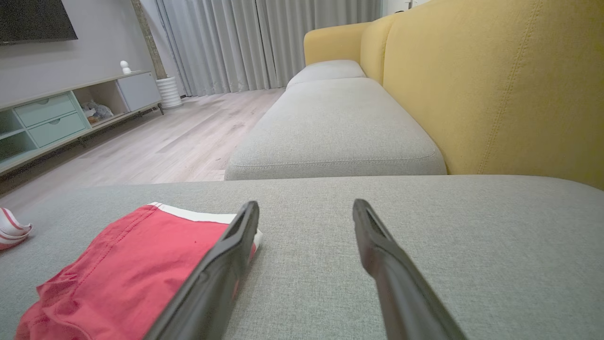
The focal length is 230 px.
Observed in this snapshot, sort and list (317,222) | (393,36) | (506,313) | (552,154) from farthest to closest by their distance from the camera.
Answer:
(393,36) > (552,154) > (317,222) > (506,313)

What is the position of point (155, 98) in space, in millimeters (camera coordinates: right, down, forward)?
(-1693, -1047, 2643)

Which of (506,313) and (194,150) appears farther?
(194,150)

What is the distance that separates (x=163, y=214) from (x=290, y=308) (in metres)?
0.18

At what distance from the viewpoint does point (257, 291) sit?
22.0cm

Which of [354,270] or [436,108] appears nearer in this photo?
[354,270]

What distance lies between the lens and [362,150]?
1.791 feet

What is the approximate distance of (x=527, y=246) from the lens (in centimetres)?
23.2

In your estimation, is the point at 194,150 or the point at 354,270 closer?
the point at 354,270

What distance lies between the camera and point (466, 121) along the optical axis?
0.49 meters

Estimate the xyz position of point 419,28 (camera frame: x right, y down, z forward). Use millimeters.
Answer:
(404, -556, 784)

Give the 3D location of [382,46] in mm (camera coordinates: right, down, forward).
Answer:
(473, -841, 1354)

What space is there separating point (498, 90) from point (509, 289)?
0.38 m

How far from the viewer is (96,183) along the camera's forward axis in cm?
138.1

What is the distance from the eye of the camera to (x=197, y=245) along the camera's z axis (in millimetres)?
220

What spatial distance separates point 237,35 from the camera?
3223 millimetres

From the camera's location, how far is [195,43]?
3331mm

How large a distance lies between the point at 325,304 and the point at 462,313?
111mm

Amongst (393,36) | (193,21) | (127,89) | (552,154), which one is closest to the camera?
(552,154)

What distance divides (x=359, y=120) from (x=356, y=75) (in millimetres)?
1067

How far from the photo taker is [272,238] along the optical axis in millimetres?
277

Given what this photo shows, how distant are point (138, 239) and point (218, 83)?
393.2 cm
